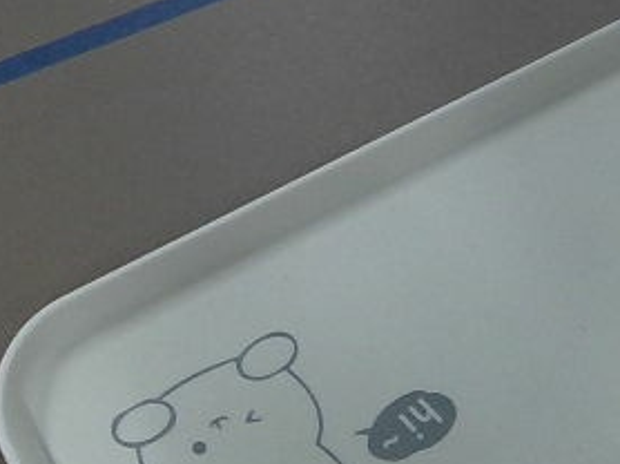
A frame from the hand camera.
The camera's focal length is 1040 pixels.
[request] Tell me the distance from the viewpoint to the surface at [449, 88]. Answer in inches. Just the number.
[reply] 13.6
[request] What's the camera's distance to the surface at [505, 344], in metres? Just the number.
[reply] 0.300
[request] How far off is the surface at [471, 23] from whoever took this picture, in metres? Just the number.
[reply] 0.361
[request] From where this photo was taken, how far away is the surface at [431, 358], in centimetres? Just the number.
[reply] 29.5
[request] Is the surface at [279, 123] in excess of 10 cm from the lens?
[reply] yes
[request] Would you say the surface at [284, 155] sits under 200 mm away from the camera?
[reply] no
